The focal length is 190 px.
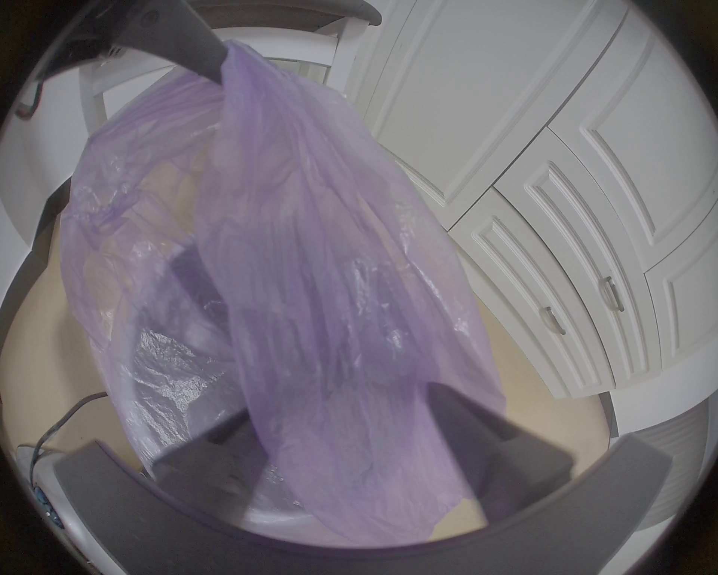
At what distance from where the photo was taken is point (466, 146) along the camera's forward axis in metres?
0.34

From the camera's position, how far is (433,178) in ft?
1.46

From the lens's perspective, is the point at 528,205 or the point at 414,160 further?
the point at 414,160

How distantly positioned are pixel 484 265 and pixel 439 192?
9.29 inches

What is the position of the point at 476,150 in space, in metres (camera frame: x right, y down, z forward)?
(0.265, -0.311, 0.335)

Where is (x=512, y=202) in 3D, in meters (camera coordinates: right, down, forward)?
(0.350, -0.196, 0.344)

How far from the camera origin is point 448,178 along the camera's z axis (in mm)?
421

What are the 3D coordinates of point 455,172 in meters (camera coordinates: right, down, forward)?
(0.238, -0.286, 0.400)

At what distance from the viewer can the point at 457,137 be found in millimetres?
345

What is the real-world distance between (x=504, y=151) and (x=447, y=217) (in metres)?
0.22

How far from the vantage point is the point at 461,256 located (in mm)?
521

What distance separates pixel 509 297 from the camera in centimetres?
46.9

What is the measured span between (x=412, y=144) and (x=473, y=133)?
162mm

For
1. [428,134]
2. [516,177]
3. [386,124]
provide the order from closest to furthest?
[516,177] → [428,134] → [386,124]

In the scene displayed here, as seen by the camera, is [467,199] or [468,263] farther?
[468,263]

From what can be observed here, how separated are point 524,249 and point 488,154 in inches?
9.47

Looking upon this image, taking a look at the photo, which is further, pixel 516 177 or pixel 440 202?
pixel 440 202

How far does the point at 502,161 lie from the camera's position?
1.023 feet

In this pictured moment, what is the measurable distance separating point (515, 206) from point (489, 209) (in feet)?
0.21

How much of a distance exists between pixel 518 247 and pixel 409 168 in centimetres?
35.5

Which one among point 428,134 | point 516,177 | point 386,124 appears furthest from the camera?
point 386,124

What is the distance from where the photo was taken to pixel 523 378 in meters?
0.48

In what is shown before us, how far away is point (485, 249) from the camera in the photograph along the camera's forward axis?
0.46 metres
